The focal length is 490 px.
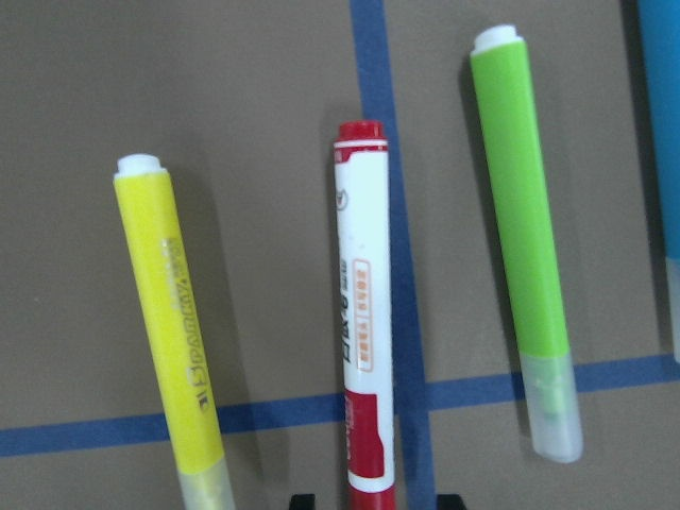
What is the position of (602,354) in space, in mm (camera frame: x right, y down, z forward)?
(88, 32, 164)

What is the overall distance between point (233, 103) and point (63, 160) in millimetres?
56

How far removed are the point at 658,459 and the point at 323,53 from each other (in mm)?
177

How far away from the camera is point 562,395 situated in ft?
0.502

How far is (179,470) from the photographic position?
0.515 feet

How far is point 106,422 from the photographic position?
0.166m

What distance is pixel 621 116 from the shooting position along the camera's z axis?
0.151 metres

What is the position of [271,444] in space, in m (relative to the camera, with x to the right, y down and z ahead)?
(-0.023, 0.064, 0.168)

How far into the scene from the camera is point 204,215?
0.509 ft

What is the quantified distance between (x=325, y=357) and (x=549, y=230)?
0.080m

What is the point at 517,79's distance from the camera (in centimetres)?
13.6

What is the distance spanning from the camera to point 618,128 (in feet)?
0.499

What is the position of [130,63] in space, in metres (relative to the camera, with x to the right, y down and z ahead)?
(-0.063, -0.058, 0.147)

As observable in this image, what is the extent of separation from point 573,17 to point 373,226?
0.087m

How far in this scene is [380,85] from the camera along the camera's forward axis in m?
0.149

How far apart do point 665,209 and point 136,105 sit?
164 millimetres

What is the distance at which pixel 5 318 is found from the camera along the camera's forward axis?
0.160 m

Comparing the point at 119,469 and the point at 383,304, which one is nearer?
the point at 383,304

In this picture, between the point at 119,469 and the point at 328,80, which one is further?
the point at 119,469

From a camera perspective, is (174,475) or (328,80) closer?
(328,80)

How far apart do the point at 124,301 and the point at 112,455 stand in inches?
2.16
